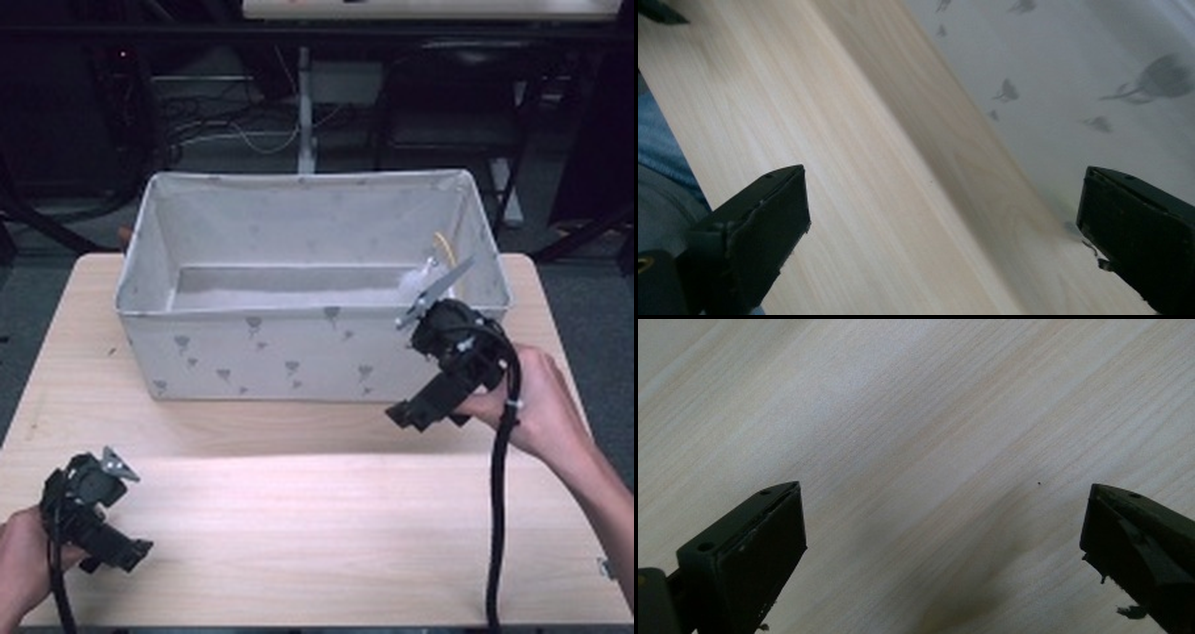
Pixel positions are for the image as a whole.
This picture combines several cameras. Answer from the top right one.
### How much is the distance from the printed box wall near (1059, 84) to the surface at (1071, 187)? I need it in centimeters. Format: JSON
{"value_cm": 9.5}

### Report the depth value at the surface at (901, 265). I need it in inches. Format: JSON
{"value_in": 11.0}

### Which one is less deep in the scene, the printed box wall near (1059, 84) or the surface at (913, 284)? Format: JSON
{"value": "printed box wall near (1059, 84)"}

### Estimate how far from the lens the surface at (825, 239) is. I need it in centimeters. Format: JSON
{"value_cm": 28.3}

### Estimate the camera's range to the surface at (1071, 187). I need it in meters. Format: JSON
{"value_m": 0.226}

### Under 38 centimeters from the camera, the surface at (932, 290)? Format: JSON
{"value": true}

